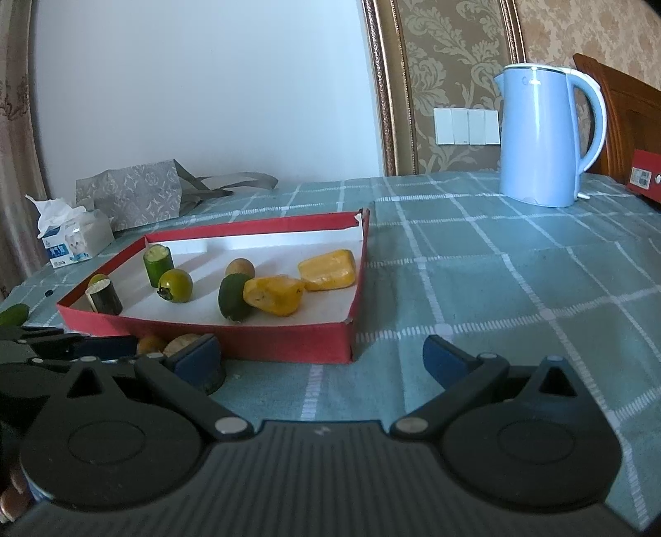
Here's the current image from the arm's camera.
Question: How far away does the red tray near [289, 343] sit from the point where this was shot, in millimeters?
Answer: 186 mm

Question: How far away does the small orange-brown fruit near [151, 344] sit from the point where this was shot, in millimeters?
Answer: 201 mm

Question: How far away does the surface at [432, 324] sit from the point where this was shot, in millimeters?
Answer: 213 mm

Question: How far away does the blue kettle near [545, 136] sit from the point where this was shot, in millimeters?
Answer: 359 mm

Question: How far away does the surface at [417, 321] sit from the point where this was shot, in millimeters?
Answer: 219 mm

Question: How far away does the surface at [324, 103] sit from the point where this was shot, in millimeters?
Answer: 726 mm

